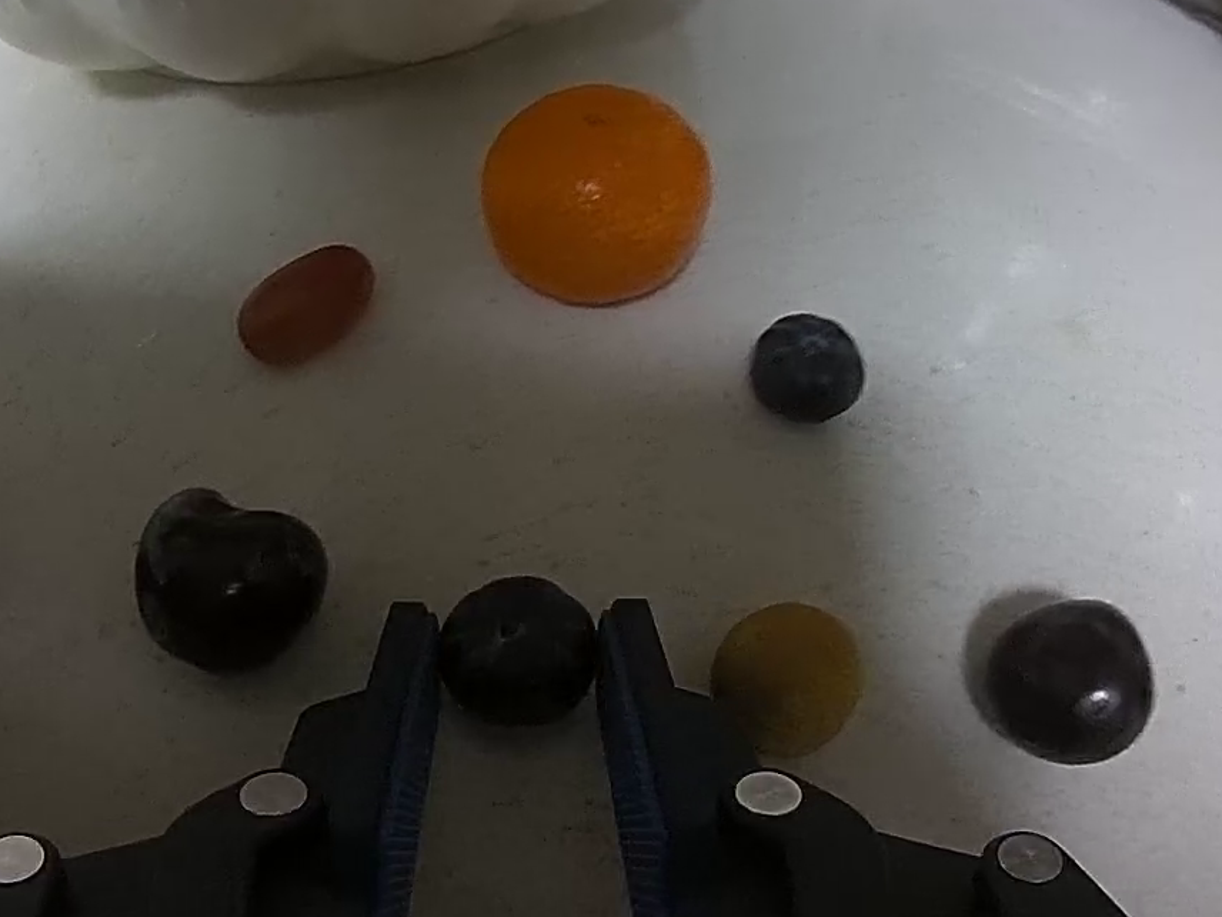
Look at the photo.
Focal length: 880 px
In terms of actual size, which is smaller: the orange round fruit near 594,183 or the round dark fruit near 230,583? -> the round dark fruit
Compared with the orange round fruit near 594,183, is the round dark fruit near 230,583 further right or left in the photo? -> left
To reach the round dark fruit near 230,583, which vertical direction in the picture must the orange round fruit near 594,183 travel? -> down
